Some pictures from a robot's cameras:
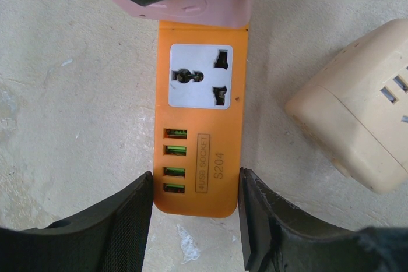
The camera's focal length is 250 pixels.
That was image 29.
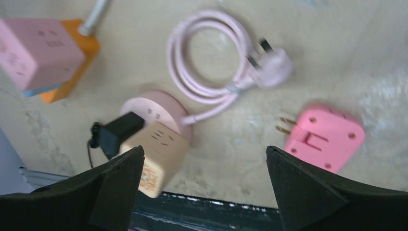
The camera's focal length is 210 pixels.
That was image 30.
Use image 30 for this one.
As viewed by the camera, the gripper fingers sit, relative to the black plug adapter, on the right.
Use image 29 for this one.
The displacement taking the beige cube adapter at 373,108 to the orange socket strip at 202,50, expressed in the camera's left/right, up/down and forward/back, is 0.072 m to the left, 0.033 m up and 0.028 m forward.
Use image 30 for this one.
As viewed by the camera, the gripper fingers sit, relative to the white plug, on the right.
